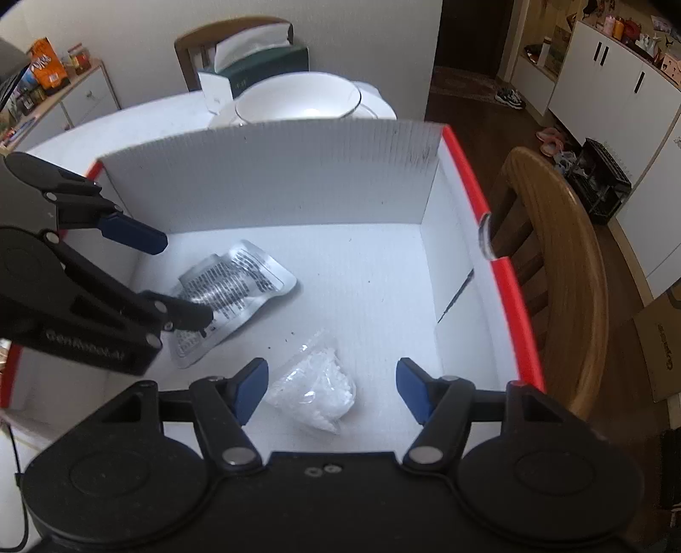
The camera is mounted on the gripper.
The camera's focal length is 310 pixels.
From where the picture was taken, point (202, 83) is about 36 cm away.
Taking depth into account, point (573, 382) and point (202, 83) are 56 cm apart.
Comparing point (371, 126) with point (576, 108), the object at greater depth is point (576, 108).
The distance between the lens and point (429, 523) is 4 cm.
